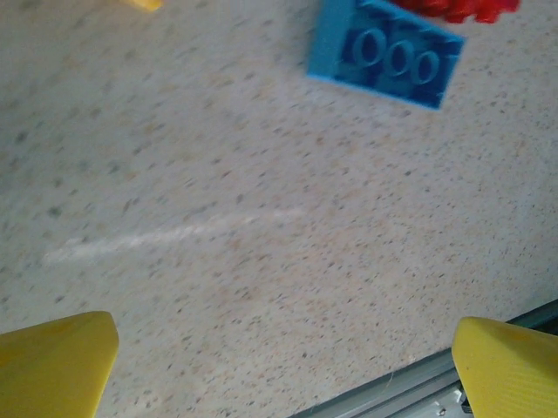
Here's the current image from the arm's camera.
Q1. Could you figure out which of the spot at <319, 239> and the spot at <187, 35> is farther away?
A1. spot at <319, 239>

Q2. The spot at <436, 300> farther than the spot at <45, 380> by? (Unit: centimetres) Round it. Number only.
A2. 21

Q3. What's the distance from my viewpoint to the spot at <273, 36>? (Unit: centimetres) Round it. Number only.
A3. 13

